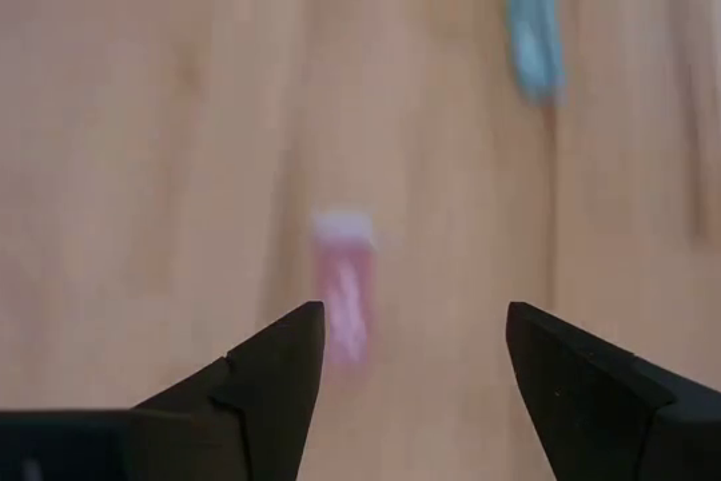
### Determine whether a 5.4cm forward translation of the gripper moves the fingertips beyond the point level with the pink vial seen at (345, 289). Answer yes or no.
no

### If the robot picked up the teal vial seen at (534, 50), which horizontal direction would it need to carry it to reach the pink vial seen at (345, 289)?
left

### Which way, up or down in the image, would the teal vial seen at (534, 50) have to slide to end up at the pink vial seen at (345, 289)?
down

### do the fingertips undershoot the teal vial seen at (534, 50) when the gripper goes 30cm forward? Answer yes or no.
no

